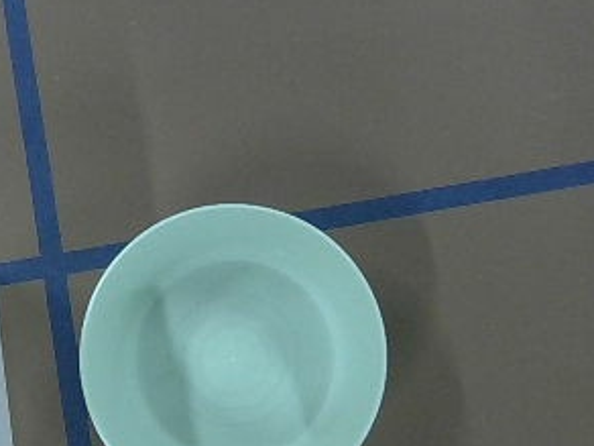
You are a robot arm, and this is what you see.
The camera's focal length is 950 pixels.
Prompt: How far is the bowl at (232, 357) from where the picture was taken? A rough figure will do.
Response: 0.41 metres

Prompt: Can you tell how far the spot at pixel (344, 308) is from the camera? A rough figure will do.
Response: 0.39 metres

